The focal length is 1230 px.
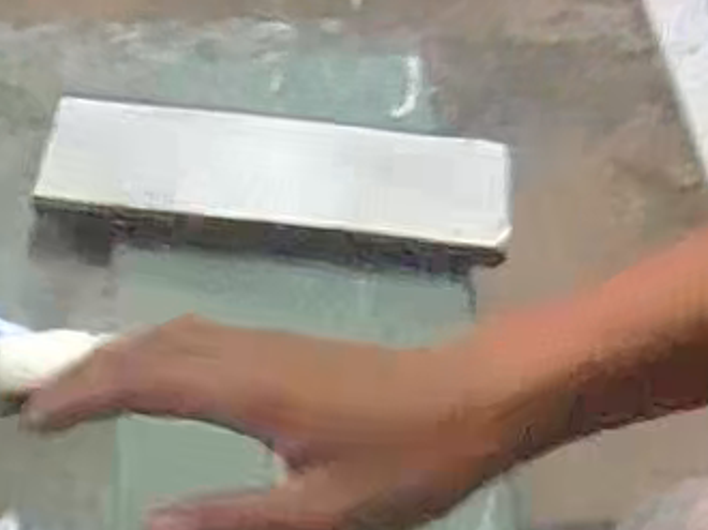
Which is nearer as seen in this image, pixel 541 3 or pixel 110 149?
pixel 110 149

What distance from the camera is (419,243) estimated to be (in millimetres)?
627

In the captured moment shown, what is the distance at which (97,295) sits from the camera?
0.614 meters

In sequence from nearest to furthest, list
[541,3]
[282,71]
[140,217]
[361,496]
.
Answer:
[361,496], [140,217], [282,71], [541,3]

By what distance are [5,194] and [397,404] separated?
1.037 feet

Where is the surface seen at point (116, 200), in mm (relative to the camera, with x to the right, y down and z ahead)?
(-120, -32, 614)

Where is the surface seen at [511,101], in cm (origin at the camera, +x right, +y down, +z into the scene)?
(24.6, -25.5, 193.4)

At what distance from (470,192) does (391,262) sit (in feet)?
0.196

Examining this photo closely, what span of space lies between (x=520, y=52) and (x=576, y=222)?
0.280 m

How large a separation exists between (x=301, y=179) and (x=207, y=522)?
270 mm

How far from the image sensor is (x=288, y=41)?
0.721 m

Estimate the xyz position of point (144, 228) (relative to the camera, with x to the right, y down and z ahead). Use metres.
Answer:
(-0.105, -0.018, 0.612)

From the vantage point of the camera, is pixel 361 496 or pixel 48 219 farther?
pixel 48 219

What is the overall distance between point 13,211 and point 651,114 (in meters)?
1.494

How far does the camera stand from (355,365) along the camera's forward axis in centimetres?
43.5

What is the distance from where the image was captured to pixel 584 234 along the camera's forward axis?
6.448ft

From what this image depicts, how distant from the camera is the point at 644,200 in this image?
6.505 ft

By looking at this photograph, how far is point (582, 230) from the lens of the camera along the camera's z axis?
6.440 ft

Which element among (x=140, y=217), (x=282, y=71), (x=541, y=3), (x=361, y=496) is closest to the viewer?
(x=361, y=496)

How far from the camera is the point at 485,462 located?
0.413m

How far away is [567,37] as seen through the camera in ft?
6.342

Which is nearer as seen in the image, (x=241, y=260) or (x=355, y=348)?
(x=355, y=348)

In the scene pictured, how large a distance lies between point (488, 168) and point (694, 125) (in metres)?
1.421
